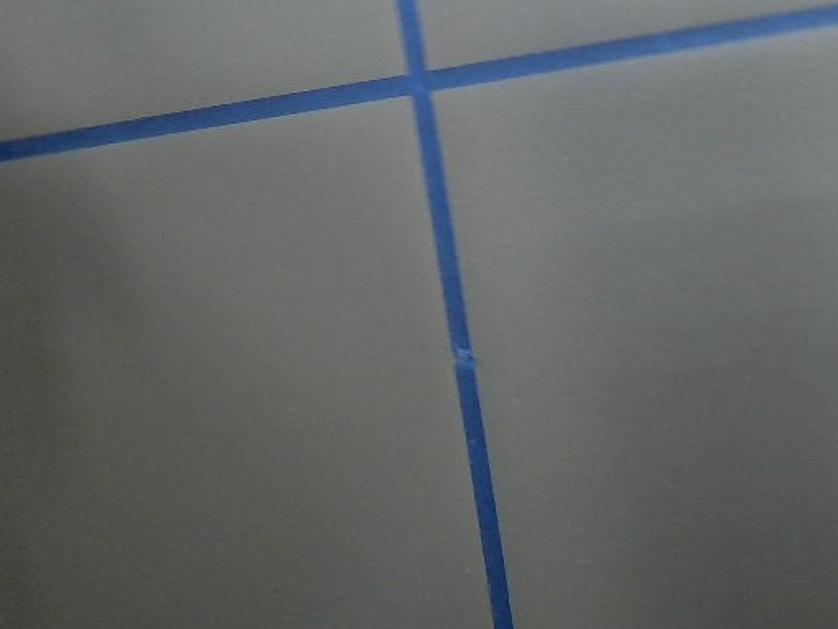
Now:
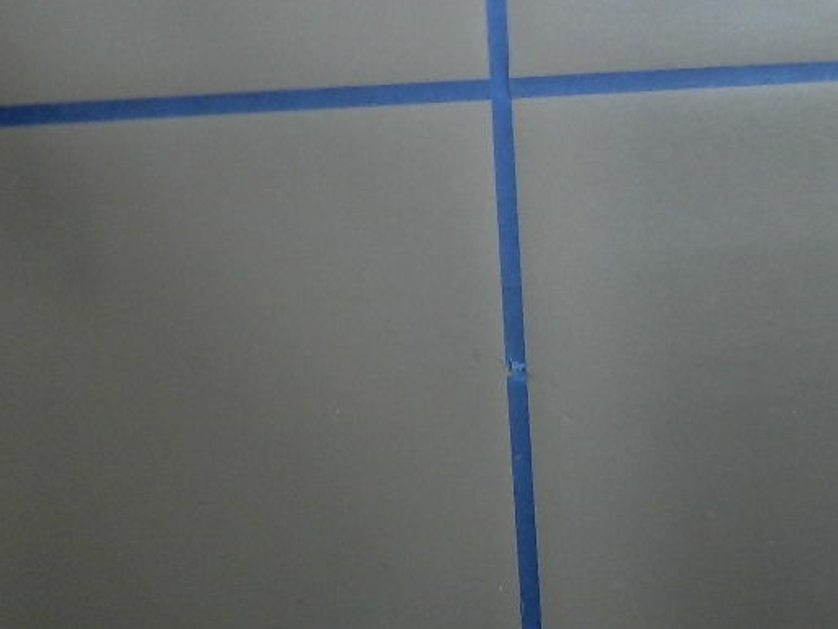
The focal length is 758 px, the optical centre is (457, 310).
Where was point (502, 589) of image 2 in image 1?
[476, 569]
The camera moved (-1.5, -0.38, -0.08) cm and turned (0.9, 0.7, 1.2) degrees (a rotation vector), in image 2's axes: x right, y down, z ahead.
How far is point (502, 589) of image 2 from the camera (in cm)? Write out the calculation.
Same point in image 1: (476, 569)
Lens distortion: small
With the camera's turn undone = (476, 569) rotated by (-0.9, -0.7, -1.2) degrees = (472, 582)
Shift in x = 472 − 502 = -30 px
Pixels from centre = 472 − 457 = 15 px
Depth = (focal length × move right − pixels from centre × move ahead) ÷ shift = (758 × (-1.5) − 15 × (-0.08)) ÷ (-30) = (-1137 − (-1.2)) ÷ (-30) = -1135.8 ÷ (-30) = 37.9 cm
